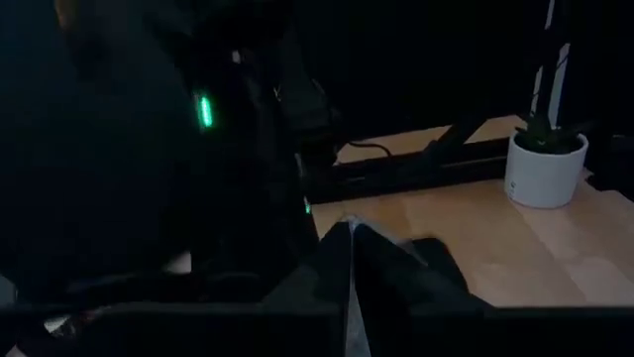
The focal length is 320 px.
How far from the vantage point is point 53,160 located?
3.20 inches

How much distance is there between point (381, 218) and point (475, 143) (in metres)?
0.192

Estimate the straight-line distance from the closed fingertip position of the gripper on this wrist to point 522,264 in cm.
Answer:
29.8

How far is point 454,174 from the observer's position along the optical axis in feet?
1.480

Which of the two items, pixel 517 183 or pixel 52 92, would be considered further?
pixel 517 183

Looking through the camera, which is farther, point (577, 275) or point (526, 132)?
point (526, 132)

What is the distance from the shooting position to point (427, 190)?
453 millimetres

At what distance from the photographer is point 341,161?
508 millimetres

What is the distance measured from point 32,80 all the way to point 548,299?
1.221 feet

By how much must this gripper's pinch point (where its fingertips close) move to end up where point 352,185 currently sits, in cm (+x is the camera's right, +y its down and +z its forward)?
(3.7, -1.3, 36.0)

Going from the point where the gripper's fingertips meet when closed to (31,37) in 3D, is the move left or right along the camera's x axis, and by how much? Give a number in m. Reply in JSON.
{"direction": "left", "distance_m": 0.077}

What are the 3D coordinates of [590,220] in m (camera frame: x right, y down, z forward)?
(0.301, 0.043, 0.352)

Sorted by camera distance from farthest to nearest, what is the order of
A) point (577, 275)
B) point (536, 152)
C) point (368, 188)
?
1. point (368, 188)
2. point (536, 152)
3. point (577, 275)

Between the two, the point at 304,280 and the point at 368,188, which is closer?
the point at 304,280

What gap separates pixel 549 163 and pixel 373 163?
0.219 metres

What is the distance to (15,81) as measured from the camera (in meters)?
0.075

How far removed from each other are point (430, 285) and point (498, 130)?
537mm

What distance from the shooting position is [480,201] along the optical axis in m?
0.413

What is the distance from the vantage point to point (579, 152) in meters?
0.347

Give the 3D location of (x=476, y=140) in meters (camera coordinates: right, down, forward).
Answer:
(0.244, -0.064, 0.496)

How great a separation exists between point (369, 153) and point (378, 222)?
0.142 m

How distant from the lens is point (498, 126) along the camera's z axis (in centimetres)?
52.8

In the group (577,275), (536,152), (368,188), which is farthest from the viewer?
(368,188)

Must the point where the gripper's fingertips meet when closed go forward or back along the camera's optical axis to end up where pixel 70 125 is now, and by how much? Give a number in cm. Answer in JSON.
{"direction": "back", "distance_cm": 2.9}

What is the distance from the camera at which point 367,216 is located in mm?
433

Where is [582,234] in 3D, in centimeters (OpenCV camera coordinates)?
(28.2, 5.7, 33.9)
